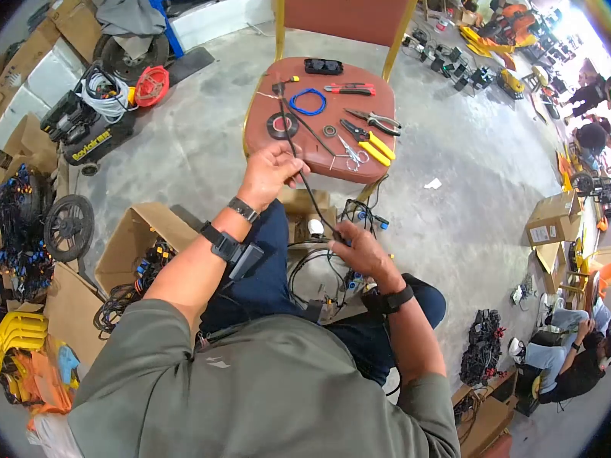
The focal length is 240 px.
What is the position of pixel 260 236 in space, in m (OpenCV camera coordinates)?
(-0.086, 0.014, 0.439)

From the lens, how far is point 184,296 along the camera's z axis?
30.9 centimetres

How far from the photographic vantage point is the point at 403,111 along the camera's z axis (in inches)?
41.63

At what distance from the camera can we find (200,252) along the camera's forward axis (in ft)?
1.077

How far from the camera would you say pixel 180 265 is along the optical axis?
1.035ft

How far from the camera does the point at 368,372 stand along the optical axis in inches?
18.57

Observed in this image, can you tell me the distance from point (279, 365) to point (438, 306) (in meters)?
0.438

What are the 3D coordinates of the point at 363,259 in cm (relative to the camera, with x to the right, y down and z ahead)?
(10.6, 5.5, 41.9)

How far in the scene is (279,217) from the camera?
481 mm

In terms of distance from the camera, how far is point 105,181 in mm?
933

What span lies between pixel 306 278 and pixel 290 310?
43.9 cm

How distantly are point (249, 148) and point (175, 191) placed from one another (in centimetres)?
62.3

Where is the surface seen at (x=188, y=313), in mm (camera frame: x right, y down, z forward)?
(-181, 130, 313)

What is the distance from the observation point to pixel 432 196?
1.022 metres

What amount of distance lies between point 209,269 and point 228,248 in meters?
0.044

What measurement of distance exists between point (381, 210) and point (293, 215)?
1.251ft

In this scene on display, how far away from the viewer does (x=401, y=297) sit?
387 mm

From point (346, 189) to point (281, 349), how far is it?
0.840 metres
